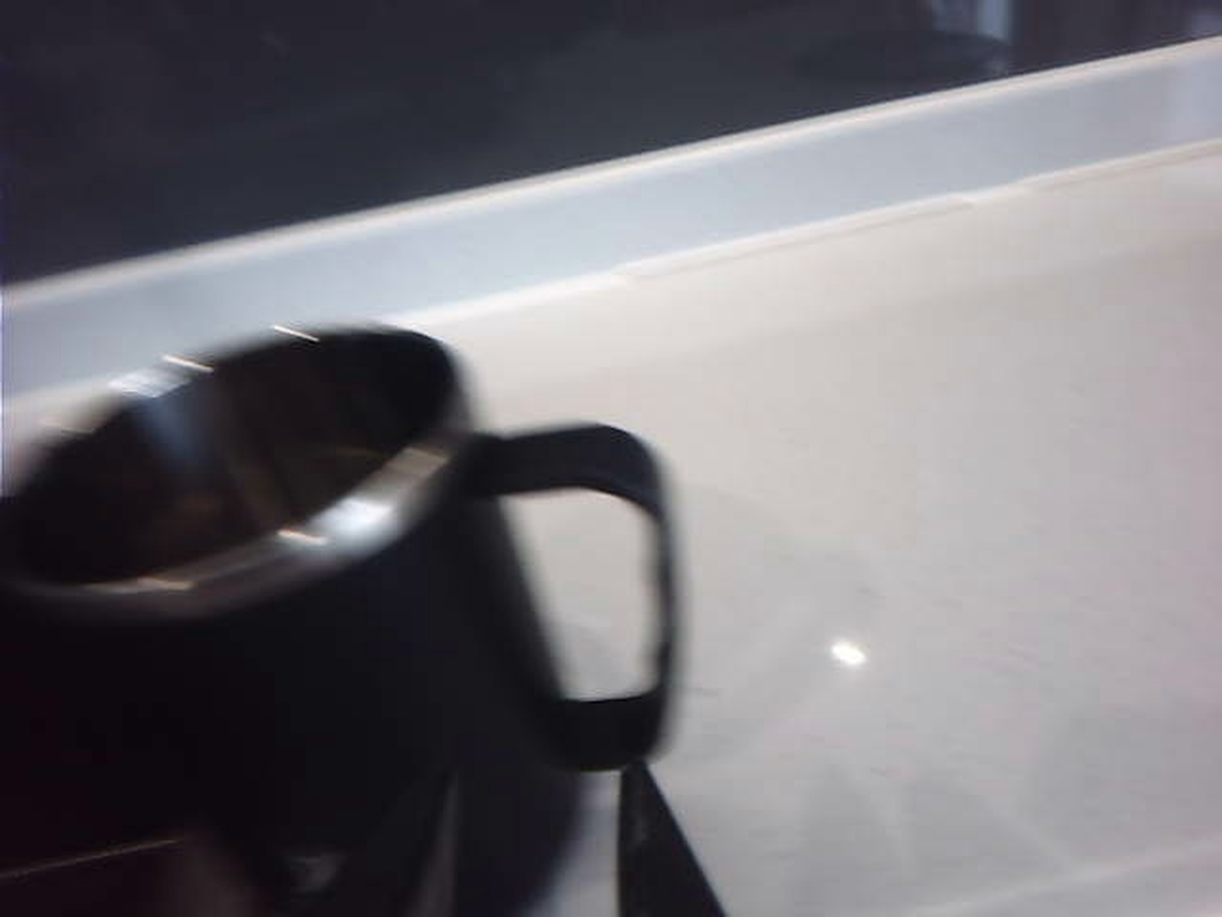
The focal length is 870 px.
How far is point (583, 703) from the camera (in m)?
0.198
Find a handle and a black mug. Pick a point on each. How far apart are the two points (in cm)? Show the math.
Handle: at (604, 734), depth ≈ 19.0 cm
Black mug: at (260, 572), depth ≈ 12.3 cm
Offset across the image ≈ 6.5 cm
Depth offset = 19.0 - 12.3 = 6.7 cm
Total distance = sqrt(offset across the image^2 + depth offset^2) = sqrt(6.5^2 + 6.7^2) = 9.3 cm
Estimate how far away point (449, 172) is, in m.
0.465
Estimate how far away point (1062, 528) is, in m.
0.262
